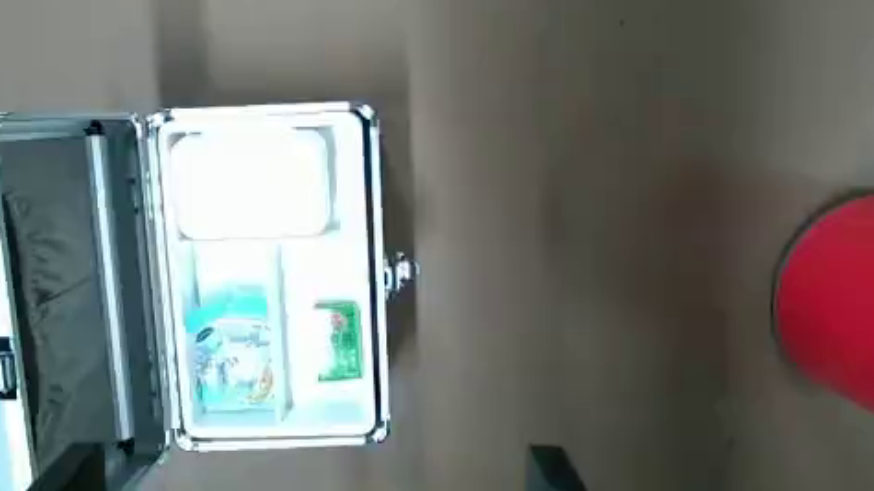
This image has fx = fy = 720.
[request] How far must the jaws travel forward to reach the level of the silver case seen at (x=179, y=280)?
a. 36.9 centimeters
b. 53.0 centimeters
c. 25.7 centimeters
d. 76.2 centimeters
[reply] a
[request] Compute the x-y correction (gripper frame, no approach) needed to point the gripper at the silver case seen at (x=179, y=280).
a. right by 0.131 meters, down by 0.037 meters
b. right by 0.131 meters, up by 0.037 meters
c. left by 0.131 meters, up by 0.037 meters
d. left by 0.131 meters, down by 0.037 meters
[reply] d
